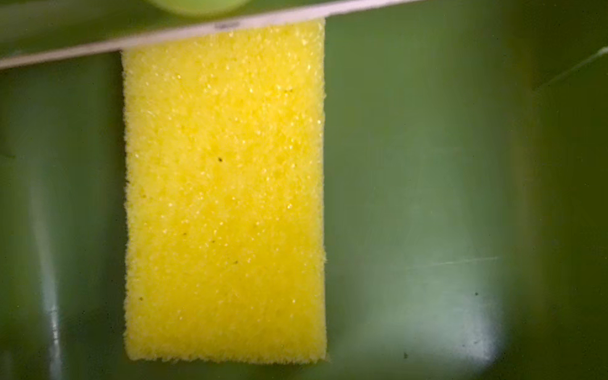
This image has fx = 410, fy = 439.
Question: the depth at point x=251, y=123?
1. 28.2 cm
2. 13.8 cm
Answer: 2

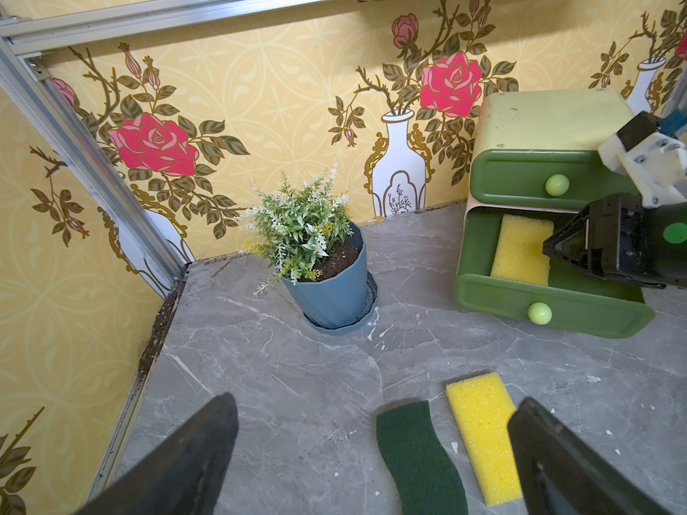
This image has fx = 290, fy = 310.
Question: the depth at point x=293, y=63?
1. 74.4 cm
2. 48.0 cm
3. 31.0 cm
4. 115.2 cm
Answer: 2

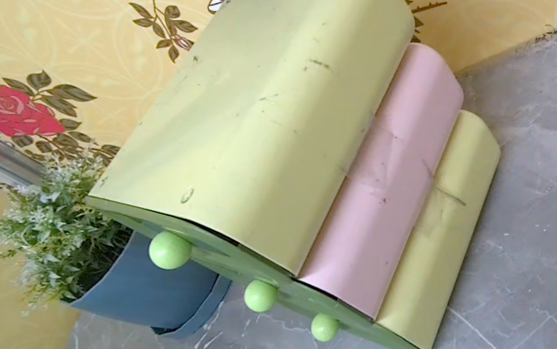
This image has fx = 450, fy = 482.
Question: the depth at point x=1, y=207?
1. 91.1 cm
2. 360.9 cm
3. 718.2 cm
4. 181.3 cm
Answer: 1

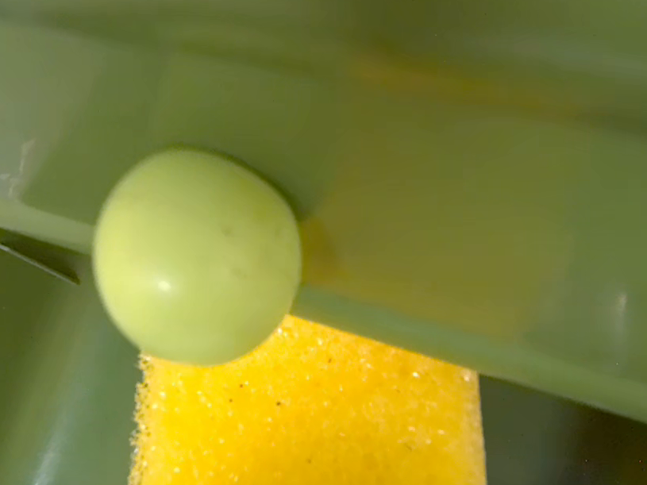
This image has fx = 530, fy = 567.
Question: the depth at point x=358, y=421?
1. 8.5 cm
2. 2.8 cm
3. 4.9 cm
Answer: 1

